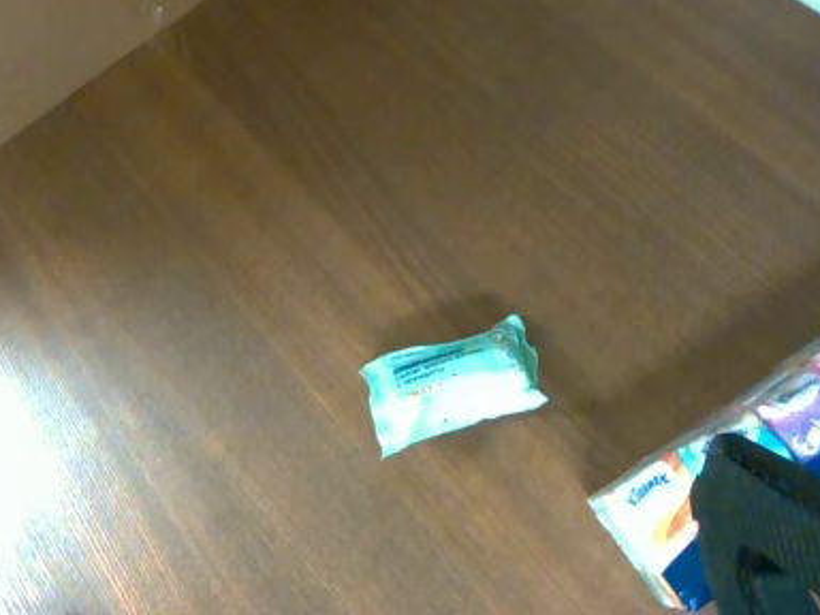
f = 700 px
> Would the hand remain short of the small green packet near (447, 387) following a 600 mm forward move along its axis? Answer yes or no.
No
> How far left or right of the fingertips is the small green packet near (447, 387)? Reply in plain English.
Probably 56 mm to the right.
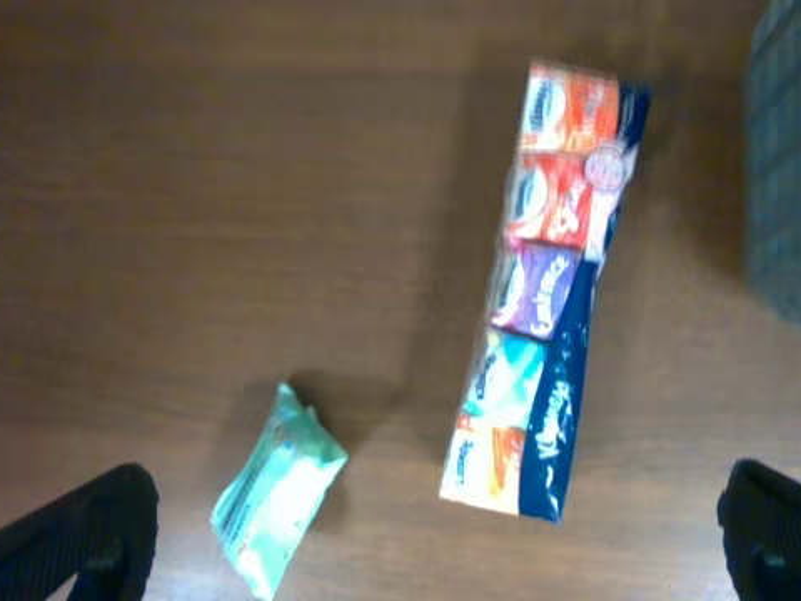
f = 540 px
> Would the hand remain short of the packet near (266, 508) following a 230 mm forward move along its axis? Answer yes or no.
No
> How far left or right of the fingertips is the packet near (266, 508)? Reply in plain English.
Probably 118 mm to the left.
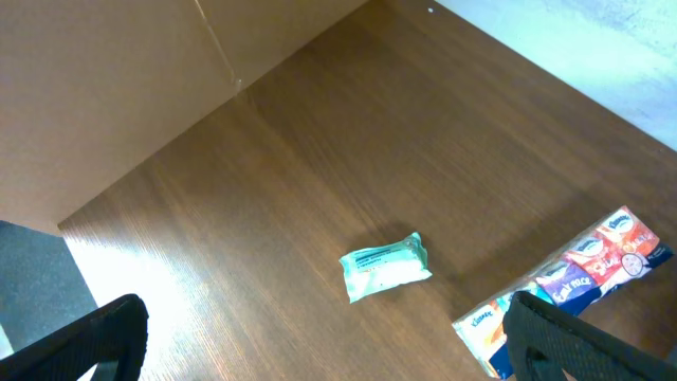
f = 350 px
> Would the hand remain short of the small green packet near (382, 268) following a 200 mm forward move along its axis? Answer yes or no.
Yes
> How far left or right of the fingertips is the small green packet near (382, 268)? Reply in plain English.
Probably 56 mm to the right.
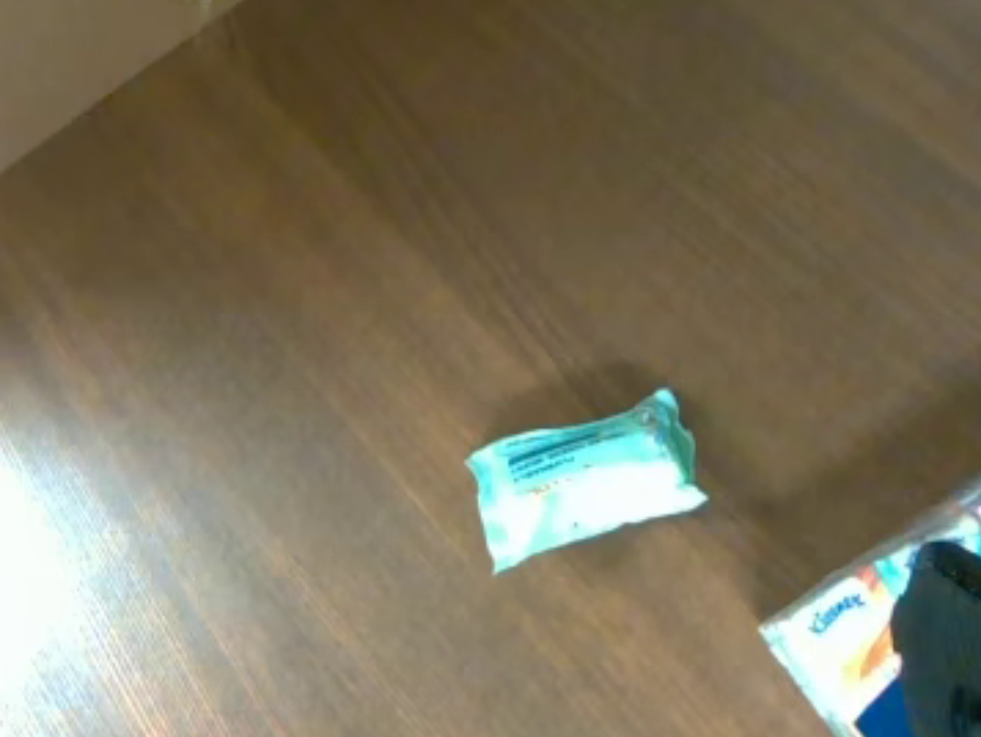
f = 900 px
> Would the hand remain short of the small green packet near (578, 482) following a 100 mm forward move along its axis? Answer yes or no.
Yes
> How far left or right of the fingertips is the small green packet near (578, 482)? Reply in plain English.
Probably 56 mm to the right.
